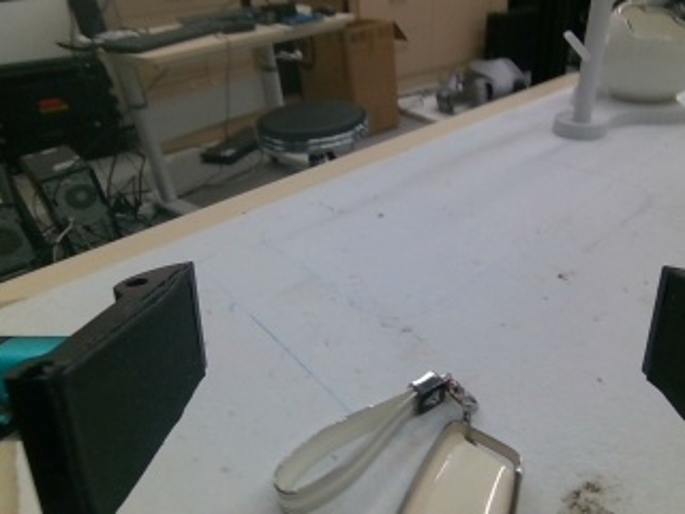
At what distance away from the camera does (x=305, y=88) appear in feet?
8.401

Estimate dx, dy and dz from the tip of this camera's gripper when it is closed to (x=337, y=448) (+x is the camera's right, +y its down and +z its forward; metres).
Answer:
(-0.020, 0.081, 0.101)

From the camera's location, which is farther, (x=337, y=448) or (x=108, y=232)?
(x=108, y=232)

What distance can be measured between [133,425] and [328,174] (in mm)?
473

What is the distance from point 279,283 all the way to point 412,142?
320 millimetres

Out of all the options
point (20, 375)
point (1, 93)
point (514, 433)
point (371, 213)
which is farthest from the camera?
point (1, 93)

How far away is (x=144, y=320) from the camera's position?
0.073 meters

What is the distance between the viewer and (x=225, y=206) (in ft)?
1.581

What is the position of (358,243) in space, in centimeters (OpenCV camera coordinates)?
(1.3, -1.1, 36.3)

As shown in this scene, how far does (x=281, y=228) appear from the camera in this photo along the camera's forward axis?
395 millimetres

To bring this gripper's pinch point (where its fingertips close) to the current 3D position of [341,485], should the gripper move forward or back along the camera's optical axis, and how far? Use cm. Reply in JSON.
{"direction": "forward", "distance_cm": 8.8}

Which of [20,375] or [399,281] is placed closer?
[20,375]

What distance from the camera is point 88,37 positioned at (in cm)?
151.1

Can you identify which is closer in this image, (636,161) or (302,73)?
(636,161)

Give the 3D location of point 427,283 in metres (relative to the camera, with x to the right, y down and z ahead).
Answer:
(0.057, 0.018, 0.311)

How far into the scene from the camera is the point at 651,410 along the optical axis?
0.210 metres

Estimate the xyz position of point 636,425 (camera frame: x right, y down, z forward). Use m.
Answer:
(0.137, 0.078, 0.205)

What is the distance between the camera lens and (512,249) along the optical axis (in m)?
0.333

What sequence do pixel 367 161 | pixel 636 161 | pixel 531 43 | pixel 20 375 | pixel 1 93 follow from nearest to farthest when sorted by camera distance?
1. pixel 20 375
2. pixel 636 161
3. pixel 367 161
4. pixel 1 93
5. pixel 531 43

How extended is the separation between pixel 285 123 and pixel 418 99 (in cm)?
174.9

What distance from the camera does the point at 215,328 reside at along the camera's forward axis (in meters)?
0.296

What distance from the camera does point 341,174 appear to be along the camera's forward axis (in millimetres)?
476

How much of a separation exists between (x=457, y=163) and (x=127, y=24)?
2.197 meters

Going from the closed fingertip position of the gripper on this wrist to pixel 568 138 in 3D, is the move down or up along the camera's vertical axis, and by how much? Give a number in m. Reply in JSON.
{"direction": "up", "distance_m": 0.141}

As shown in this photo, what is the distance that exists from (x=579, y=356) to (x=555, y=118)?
14.54 inches

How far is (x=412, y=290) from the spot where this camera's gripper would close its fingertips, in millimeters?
197

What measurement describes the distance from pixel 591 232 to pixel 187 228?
0.354 meters
